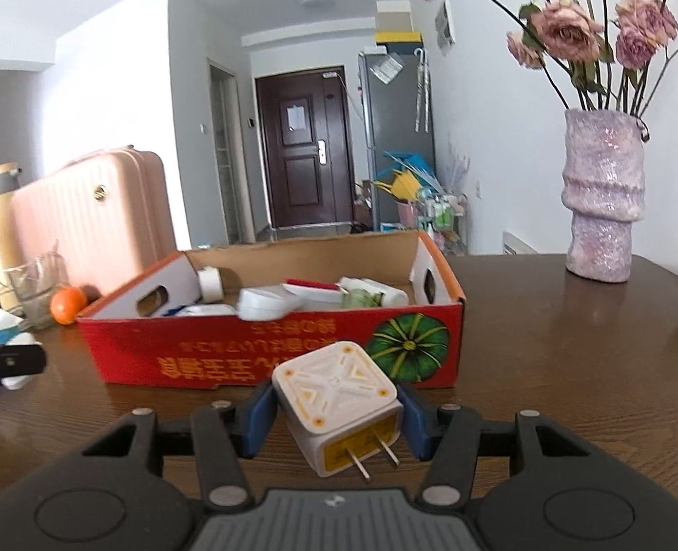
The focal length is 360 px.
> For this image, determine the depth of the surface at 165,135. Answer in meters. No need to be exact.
2.44 m
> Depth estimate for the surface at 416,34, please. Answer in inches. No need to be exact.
101 in
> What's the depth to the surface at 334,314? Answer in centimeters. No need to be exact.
24 cm
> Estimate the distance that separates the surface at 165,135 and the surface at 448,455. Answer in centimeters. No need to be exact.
296 cm
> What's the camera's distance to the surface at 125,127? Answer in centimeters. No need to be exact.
241 cm
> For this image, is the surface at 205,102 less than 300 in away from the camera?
yes
